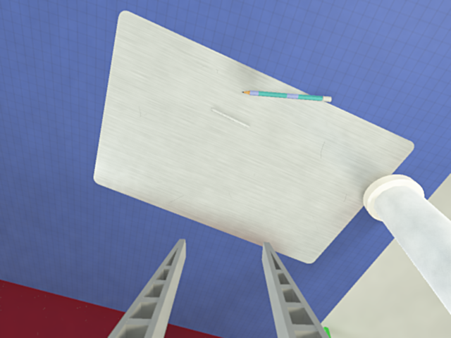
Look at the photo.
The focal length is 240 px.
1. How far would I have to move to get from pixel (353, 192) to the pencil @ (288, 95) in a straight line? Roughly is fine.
roughly 220 mm
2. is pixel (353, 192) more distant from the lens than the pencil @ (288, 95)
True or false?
true
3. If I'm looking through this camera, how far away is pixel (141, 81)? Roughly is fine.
roughly 378 mm
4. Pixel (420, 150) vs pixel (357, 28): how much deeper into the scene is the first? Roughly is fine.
roughly 69 mm
